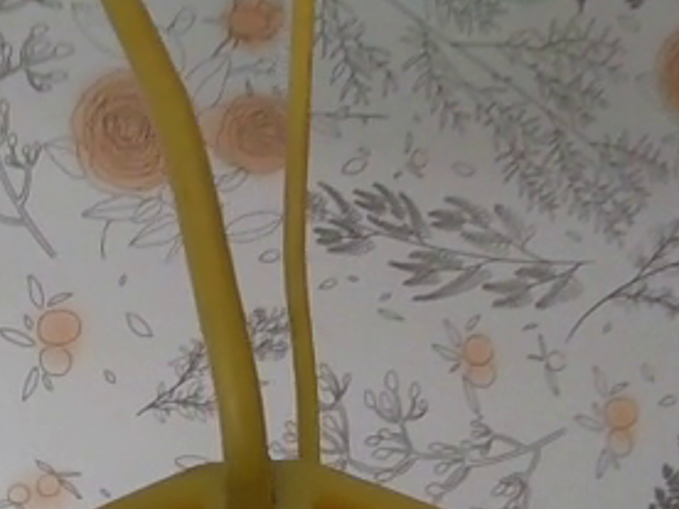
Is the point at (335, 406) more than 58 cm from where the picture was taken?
No
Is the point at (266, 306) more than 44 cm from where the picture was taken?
No
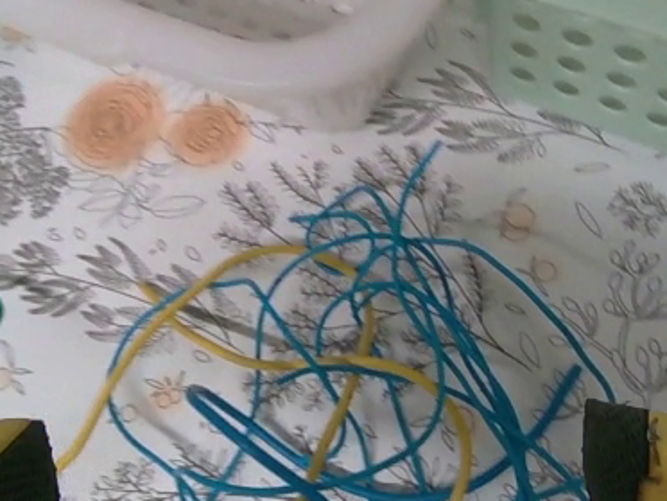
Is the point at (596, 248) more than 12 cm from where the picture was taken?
Yes
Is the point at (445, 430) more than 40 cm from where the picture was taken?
No
